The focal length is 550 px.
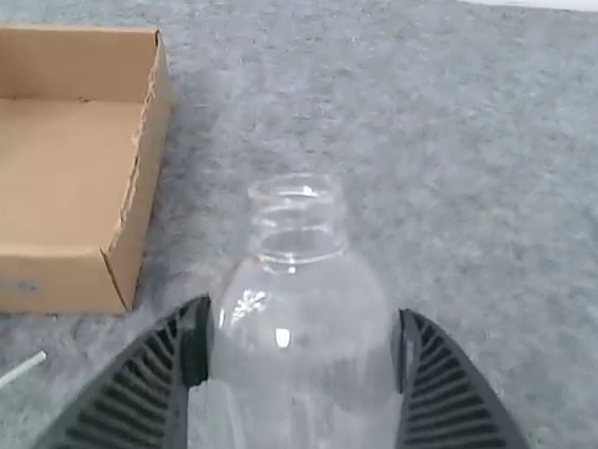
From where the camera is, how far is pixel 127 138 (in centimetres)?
34.9

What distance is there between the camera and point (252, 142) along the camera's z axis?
0.35 metres

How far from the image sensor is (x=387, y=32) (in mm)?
417

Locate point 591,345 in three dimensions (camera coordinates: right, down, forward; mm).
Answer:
(140, 58, 264)

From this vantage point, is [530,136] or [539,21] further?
[539,21]

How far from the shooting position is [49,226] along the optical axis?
0.31 m

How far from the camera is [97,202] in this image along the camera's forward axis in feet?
1.04

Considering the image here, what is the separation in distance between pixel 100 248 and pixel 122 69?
0.528 ft

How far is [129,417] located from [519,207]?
10.74 inches

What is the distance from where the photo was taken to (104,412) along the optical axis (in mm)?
92

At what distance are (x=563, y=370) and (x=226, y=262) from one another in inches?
6.77

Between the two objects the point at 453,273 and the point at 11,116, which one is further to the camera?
the point at 11,116

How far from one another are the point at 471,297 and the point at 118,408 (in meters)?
0.22

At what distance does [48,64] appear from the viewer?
0.35 metres

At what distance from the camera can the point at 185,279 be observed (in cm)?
28.6

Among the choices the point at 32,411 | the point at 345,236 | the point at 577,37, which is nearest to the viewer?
the point at 32,411

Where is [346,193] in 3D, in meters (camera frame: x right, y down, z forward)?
(0.028, -0.018, 0.320)

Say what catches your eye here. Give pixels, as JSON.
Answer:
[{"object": "upright bottle", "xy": [295, 293]}]
